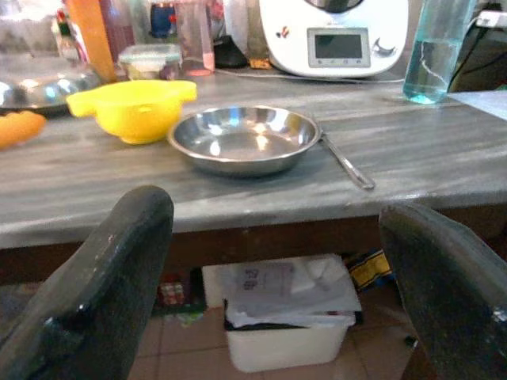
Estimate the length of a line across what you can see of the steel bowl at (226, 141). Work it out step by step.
Physical size ≈ 14.8 cm
Opposite edges: (169, 141), (318, 141)
Size in the image = 318 - 169 = 149 px
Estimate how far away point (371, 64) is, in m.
0.623
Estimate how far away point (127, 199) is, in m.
0.085
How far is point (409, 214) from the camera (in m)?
0.087
